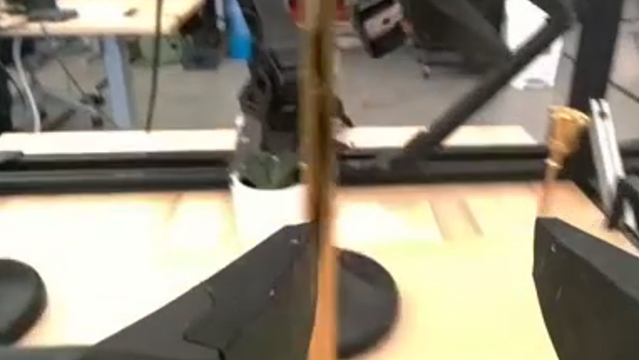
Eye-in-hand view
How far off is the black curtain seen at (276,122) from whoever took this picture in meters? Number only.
can't see any black curtain
Give me the range from the camera to the spot at (273,354). Answer in meters. Number only.
0.08
Can the camera see the desk right now?
yes
Depth estimate for the spot at (452,252), please. Answer in meters. Number only.
0.28
